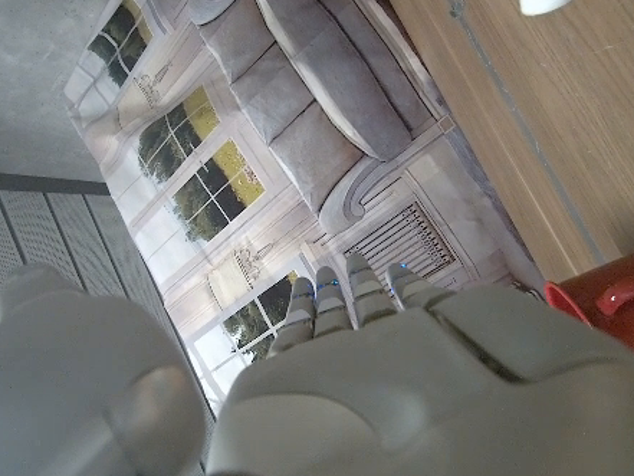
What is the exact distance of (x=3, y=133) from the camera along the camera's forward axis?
3.643ft

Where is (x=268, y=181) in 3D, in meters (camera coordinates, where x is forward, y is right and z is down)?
(0.774, -0.122, -0.124)

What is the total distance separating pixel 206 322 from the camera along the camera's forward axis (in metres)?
0.823

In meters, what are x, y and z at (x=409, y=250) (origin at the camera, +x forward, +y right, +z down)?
(0.707, 0.191, 0.027)

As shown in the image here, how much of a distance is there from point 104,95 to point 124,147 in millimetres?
195

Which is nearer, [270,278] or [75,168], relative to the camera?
[270,278]

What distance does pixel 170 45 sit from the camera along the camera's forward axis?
84.2 centimetres

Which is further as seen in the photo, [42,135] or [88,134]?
[42,135]

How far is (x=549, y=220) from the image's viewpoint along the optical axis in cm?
48.7

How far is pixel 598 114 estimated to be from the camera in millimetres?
286

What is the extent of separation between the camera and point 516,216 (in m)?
0.617

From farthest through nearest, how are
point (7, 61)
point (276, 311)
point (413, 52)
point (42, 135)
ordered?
1. point (42, 135)
2. point (7, 61)
3. point (276, 311)
4. point (413, 52)

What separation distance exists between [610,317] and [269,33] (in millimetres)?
792

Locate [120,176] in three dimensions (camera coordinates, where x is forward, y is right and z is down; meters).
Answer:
(0.886, -0.583, -0.167)

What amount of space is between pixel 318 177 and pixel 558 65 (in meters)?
0.492

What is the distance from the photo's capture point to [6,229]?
1183 mm

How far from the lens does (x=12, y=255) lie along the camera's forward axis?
1.154 meters

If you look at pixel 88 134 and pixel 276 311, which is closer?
pixel 276 311

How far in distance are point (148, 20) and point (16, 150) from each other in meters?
0.907

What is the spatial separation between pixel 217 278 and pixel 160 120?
16.72 inches

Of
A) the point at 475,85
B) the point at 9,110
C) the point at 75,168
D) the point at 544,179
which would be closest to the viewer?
the point at 544,179

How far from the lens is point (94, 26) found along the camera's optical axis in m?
0.879

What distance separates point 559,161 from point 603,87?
13.0 centimetres
